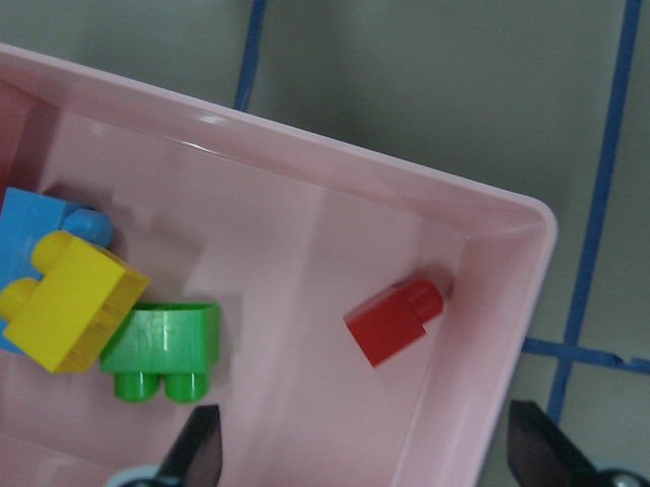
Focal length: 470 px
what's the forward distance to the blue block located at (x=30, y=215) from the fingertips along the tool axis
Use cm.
11.8 cm forward.
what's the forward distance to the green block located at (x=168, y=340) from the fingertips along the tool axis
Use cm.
11.2 cm forward.
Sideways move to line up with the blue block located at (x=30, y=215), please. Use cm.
Approximately 18.5 cm to the left.
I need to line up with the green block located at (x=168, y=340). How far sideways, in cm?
My estimate is 10.5 cm to the left.
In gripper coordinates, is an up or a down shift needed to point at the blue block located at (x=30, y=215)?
The gripper should go up.
